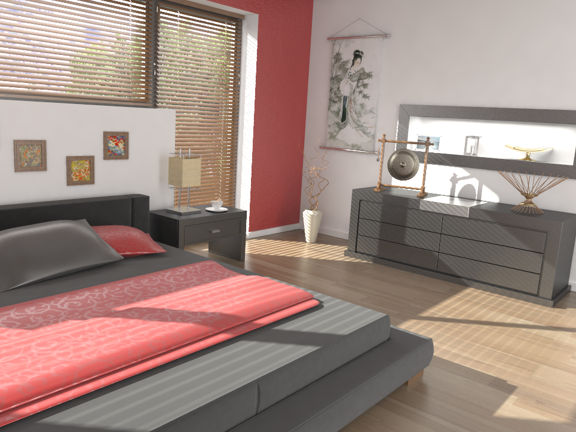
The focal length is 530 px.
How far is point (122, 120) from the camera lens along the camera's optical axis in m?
3.82

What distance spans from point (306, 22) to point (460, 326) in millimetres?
3492

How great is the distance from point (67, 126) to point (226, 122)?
5.64 ft

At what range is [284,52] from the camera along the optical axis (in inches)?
204

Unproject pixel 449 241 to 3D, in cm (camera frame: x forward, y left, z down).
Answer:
(414, -126, 20)

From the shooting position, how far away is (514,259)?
3.84 meters

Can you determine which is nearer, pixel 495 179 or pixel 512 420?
pixel 512 420

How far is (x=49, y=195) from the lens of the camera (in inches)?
138

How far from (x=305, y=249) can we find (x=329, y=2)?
247 centimetres

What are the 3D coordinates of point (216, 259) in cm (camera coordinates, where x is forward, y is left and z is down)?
(441, 60, 36)

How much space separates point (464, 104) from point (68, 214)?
326cm

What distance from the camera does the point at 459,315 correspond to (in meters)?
3.43

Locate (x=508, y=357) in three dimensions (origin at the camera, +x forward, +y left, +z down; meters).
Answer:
(2.85, -1.18, 0.76)

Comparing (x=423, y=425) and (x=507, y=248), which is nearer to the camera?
(x=423, y=425)

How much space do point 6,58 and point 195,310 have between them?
2309mm

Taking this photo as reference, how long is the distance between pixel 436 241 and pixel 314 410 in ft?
8.61

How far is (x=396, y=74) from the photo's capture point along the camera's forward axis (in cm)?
489

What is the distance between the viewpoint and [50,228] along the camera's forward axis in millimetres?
2852

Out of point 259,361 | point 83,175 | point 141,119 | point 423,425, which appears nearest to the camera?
point 259,361

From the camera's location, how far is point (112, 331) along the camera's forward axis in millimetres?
2011

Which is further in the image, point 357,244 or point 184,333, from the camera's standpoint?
point 357,244

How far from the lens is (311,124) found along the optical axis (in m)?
5.57

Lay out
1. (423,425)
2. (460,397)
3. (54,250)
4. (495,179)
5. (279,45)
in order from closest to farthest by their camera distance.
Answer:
1. (423,425)
2. (460,397)
3. (54,250)
4. (495,179)
5. (279,45)
